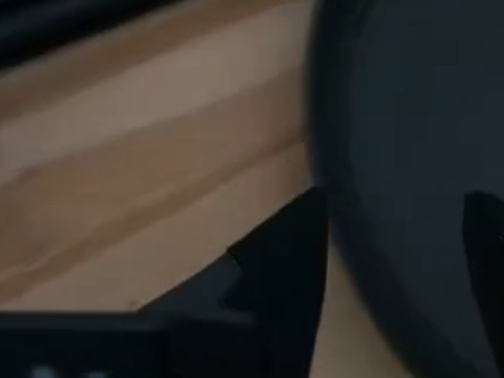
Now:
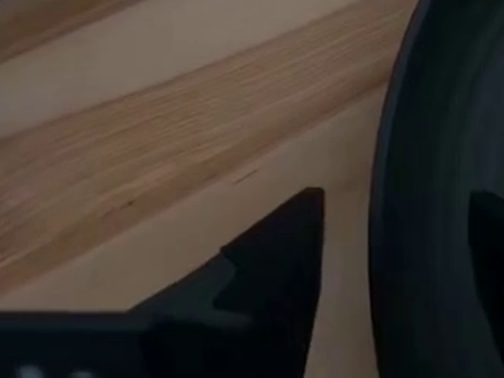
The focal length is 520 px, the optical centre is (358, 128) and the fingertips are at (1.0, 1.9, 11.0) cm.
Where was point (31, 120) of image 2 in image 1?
[55, 154]
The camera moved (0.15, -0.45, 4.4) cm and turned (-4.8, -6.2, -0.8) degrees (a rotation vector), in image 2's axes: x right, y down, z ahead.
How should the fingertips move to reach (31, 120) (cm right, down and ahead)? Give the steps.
Match in image 1: (55, 154)
Lens distortion: small
Corrected for the turn = (55, 154) rotated by (4.8, 6.2, 0.8) degrees = (126, 107)
Shift in x = 126 − 31 = 95 px
Pixels from centre = 126 − 358 = -232 px
Depth = (focal length × move right − pixels from centre × move ahead) / shift = (520 × 0.15 − (-232) × 4.4) / 95 = (78 − (-1020.8)) / 95 = 1098.8 / 95 = 11.6 cm
Right of the camera = (x − centre x) × depth / focal length = (31 − 358) × 11.6 / 520 = -7.3 cm
Down from the camera = (y − centre y) × depth / focal length = (120 − 128) × 11.6 / 520 = -0.2 cm
Offset = (right, down, depth) − fingertips = (-7.3, -0.2, 11.6) − (1.0, 1.9, 11.0) = (-8.3, -2.1, 0.6) cm
If I closed now, would that point be between the fingertips? no
